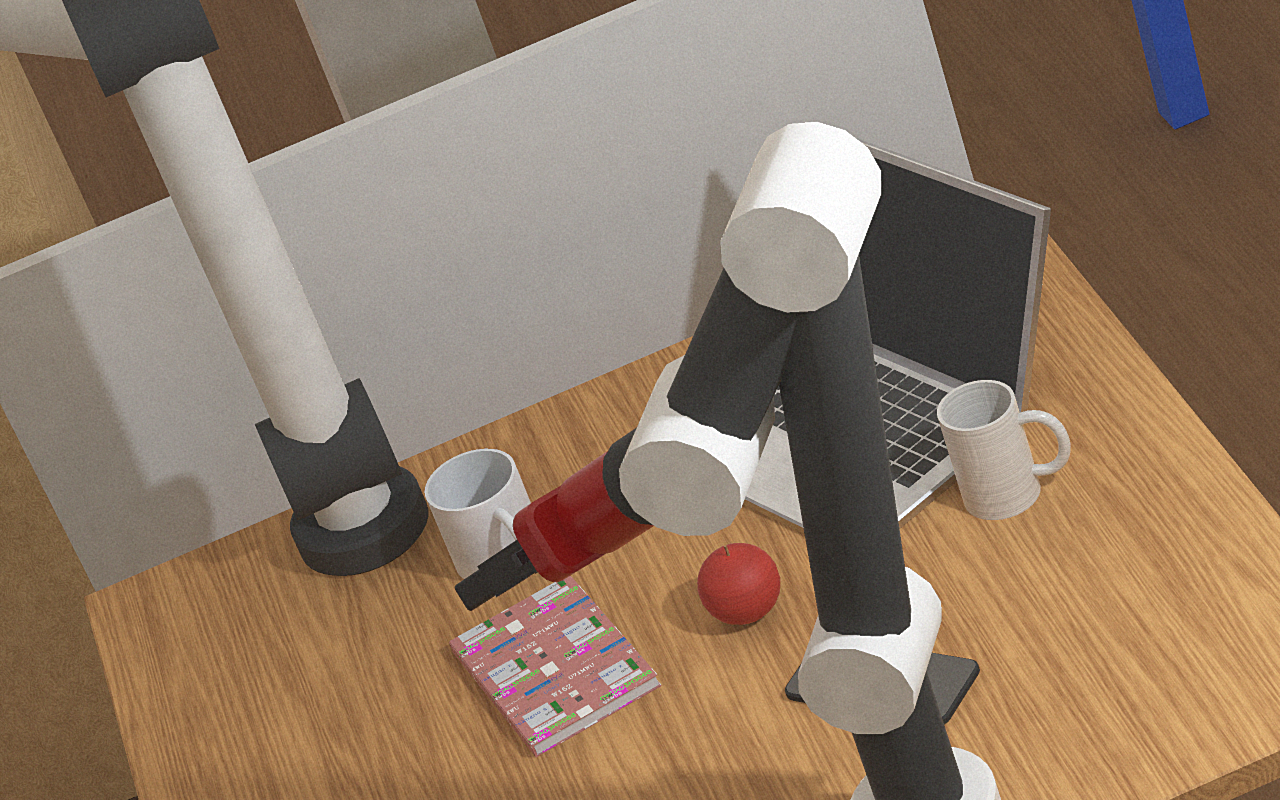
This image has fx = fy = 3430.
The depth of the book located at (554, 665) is 2.88 metres.
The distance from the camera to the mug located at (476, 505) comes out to 2.96 metres.
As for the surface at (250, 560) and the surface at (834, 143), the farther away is the surface at (250, 560).
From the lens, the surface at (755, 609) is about 2.83 metres away.
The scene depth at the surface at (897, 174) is 3.03 metres.
